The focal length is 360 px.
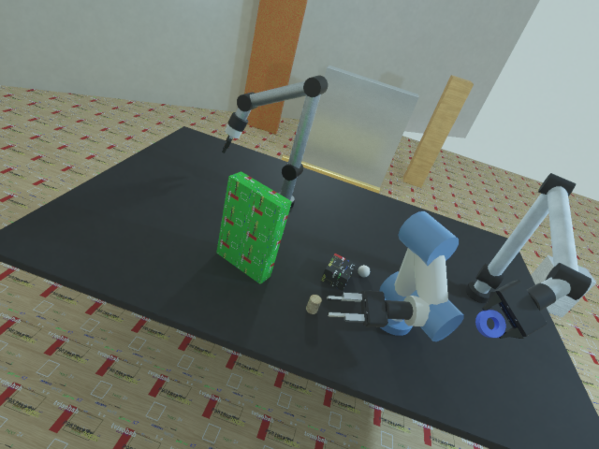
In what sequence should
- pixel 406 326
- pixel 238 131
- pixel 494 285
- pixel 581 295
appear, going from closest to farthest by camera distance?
pixel 581 295, pixel 406 326, pixel 494 285, pixel 238 131

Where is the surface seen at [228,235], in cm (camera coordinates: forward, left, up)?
(116.3, 22.6, -3.4)

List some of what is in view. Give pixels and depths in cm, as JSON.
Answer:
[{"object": "box", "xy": [252, 225], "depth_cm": 108.8}]

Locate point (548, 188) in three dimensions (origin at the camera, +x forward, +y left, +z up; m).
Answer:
(1.127, -0.773, 0.112)

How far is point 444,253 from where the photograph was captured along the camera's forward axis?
3.084ft

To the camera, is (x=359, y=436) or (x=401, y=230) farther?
(x=359, y=436)

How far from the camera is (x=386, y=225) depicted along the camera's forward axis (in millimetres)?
1667

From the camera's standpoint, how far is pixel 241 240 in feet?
3.732

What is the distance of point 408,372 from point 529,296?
0.378 m

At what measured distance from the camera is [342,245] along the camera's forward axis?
4.768 ft

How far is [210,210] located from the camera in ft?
4.650

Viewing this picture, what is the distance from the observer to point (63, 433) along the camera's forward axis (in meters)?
1.297

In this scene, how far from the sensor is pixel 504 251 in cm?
127.4

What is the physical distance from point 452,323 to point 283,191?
0.857 m

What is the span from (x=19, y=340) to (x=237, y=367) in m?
0.918

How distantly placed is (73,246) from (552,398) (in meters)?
1.510

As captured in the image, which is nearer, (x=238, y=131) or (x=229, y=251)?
(x=229, y=251)

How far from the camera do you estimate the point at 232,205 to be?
1.103 m
